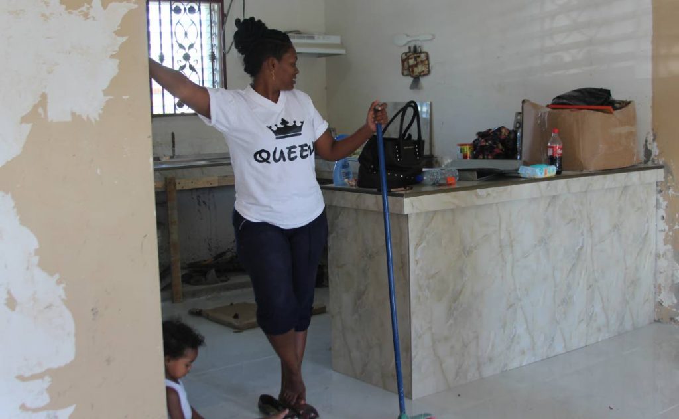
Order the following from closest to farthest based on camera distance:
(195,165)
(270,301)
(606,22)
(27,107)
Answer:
(27,107) → (270,301) → (606,22) → (195,165)

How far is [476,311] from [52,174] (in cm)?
204

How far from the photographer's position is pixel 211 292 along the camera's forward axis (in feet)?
17.1

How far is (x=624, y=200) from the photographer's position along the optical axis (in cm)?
388

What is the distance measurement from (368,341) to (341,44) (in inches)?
144

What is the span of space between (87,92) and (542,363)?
2.53 meters

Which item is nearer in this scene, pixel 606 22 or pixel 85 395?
pixel 85 395

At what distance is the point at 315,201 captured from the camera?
2871 millimetres

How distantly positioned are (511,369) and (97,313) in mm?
2153

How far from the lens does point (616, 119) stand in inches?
150

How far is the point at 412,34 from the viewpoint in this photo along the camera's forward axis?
556cm

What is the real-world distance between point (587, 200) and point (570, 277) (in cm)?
40

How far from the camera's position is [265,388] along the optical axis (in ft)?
10.7

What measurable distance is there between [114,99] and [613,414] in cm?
222

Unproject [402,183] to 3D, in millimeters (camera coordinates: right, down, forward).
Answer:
(269, -111, 3146)

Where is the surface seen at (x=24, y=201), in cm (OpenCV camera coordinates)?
(-76, -2, 175)

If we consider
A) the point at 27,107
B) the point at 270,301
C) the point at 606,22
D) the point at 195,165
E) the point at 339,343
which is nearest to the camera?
the point at 27,107

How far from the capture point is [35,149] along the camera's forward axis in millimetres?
1760

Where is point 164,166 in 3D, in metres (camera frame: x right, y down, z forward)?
(-1.26, -0.31, 5.29)

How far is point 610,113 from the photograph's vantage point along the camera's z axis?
12.4 ft

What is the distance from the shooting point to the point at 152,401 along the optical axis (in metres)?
1.97

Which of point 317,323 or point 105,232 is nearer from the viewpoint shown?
point 105,232

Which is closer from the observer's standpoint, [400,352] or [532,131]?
[400,352]
